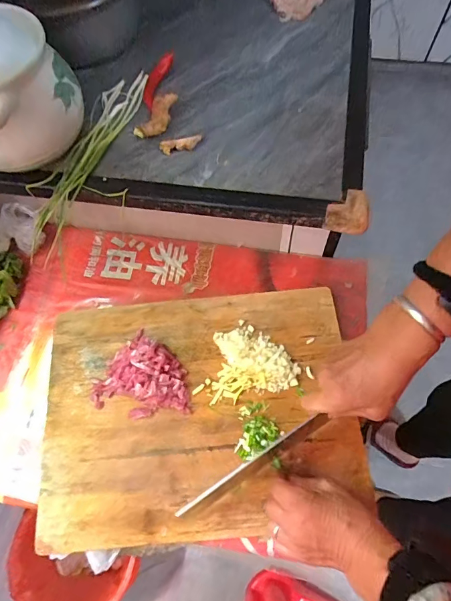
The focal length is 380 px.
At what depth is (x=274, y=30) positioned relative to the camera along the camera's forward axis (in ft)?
1.951

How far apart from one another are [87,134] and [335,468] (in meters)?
0.537

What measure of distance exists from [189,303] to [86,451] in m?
0.230

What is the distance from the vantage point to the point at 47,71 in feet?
1.465

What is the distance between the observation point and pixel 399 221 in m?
1.865

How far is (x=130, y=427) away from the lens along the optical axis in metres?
0.487

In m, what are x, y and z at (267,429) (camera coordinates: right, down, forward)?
(0.051, 0.159, 0.473)

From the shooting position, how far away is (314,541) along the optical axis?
37.2cm

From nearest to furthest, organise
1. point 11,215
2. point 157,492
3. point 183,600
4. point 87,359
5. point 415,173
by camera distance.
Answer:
point 157,492
point 87,359
point 11,215
point 183,600
point 415,173

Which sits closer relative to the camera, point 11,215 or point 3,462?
point 3,462

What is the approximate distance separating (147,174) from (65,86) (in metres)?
0.136

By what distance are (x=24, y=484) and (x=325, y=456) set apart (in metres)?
0.374

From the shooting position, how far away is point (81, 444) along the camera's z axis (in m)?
0.482

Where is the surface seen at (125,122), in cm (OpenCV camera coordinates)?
(-13.8, -24.4, 52.9)

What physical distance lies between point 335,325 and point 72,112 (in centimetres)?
43.8

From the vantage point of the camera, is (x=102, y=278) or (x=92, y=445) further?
(x=102, y=278)

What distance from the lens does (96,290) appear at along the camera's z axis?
0.584 metres

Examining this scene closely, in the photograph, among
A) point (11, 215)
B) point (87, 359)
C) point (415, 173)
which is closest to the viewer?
point (87, 359)

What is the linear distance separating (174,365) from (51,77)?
1.228 feet

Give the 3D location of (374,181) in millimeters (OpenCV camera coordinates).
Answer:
(669, -537, 1729)

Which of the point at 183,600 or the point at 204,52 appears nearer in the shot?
the point at 204,52

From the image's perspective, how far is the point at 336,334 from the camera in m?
0.524

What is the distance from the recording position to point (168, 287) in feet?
1.905
